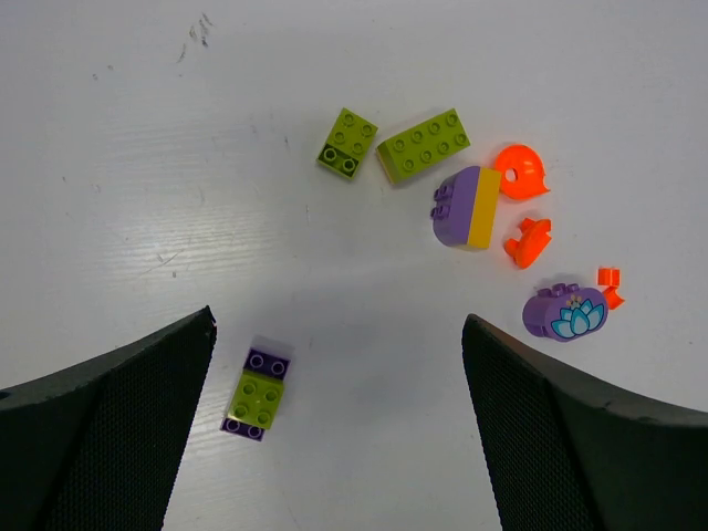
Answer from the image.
(1) Robot, how far are your fingertips from the lime-green brick at pixel x=436, y=138? Roughly is fine.
Solution: around 22 centimeters
(2) Report fingertip-to-purple rounded brick at pixel x=564, y=312 range. Roughly is fine.
Solution: around 28 centimeters
